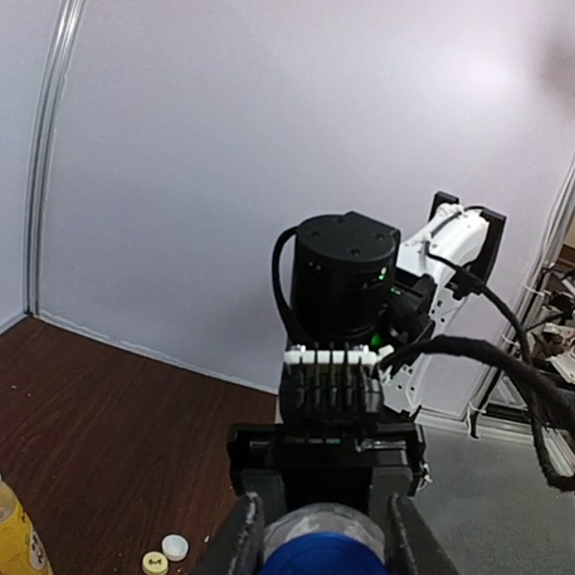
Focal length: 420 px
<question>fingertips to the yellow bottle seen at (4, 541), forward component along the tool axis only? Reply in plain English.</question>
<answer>The yellow bottle seen at (4, 541) is 6.4 cm ahead.</answer>
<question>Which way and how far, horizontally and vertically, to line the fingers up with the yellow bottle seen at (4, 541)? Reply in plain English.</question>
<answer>Needs 24.8 cm left and 18.2 cm down to point at the yellow bottle seen at (4, 541).</answer>
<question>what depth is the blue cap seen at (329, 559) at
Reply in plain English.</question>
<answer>Roughly 7.9 cm.</answer>
